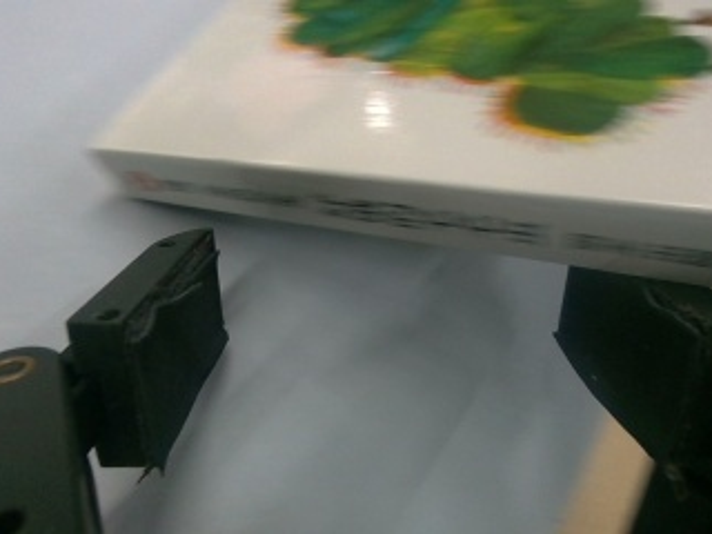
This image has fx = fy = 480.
Query: Range to pixel (85, 72)?
Result: 5.2 inches
Query: Measure how far pixel (588, 38) and pixel (85, 72) are from each other.
Result: 4.9 inches
Query: distance camera pixel (370, 441)
Result: 4.1 inches
